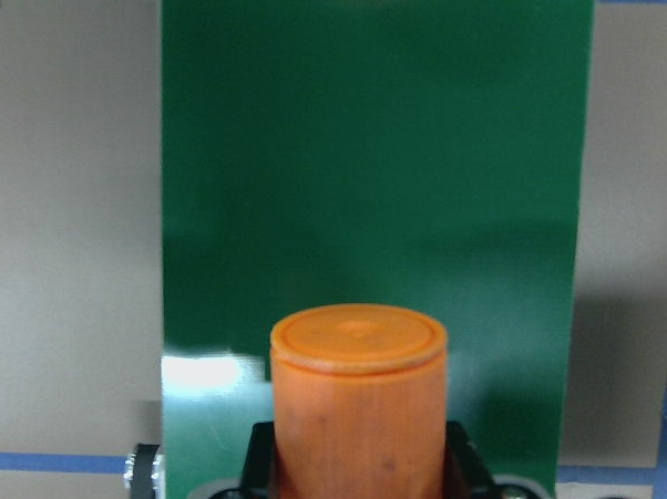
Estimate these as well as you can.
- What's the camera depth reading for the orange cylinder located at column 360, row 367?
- Looks like 11.9 cm.
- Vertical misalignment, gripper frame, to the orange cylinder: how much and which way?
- Estimate: 3.9 cm up.
